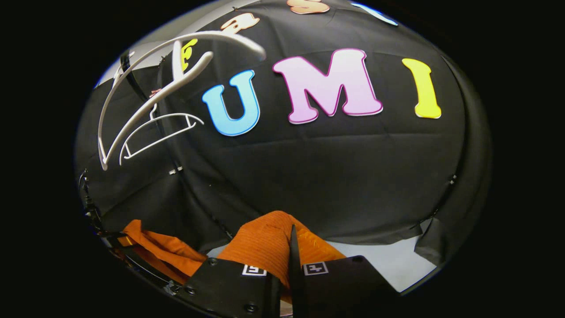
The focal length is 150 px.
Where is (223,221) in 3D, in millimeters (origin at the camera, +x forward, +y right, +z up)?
(1057, -531, -580)

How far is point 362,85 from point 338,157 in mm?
314

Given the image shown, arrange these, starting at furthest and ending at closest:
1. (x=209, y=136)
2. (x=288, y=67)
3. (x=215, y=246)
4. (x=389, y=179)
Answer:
(x=215, y=246)
(x=209, y=136)
(x=389, y=179)
(x=288, y=67)

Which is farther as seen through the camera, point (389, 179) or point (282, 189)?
point (282, 189)

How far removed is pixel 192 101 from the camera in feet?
1.92

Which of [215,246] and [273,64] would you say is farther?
[215,246]

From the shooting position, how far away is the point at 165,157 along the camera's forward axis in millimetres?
716

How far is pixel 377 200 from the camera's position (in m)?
0.53

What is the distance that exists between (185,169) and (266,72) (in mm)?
875

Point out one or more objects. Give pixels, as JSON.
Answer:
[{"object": "dark rail", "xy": [132, 84]}, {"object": "pale floor", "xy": [379, 260]}]

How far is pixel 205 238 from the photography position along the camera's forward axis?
104.3 centimetres

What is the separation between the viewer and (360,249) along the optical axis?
78.9cm

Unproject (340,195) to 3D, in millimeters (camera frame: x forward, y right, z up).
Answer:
(588, 257, -171)

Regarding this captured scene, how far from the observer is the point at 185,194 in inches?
33.78

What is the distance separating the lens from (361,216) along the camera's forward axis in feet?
2.01

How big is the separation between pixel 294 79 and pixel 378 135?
367mm

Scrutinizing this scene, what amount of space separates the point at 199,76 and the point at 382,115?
85.9 cm

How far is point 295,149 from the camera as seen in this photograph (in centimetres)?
54.5
